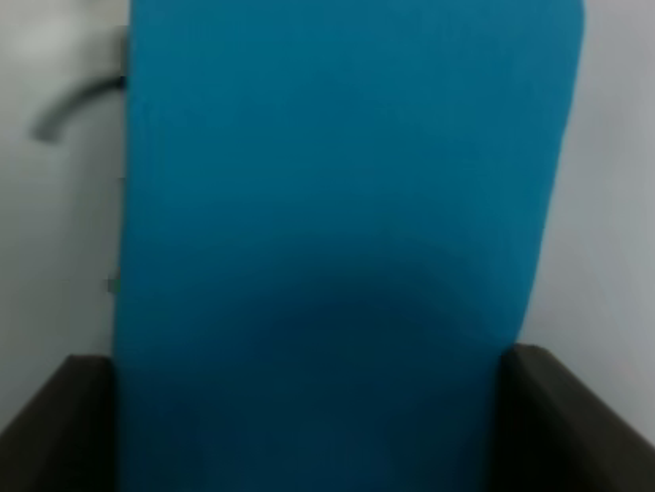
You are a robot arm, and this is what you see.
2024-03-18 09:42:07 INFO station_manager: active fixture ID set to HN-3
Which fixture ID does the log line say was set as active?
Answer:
The active fixture ID was set to HN-3.
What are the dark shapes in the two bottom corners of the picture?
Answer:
The gripper's fingers
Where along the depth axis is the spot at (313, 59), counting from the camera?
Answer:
Along the camera's viewing axis, the spot at (313, 59) is 3.9 inches out.
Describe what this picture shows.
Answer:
A blurry close-up shows a plain blue object filling the middle of the view, with dark gripper fingers on either side and a pale grey background with a small dark curved mark at the upper left.
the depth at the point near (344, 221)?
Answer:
The camera is separated from the point near (344, 221) by 4.2 inches.
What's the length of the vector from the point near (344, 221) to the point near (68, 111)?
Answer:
A string stretched from the point near (344, 221) to the point near (68, 111) would measure 1.6 inches.
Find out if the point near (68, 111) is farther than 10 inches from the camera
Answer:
no
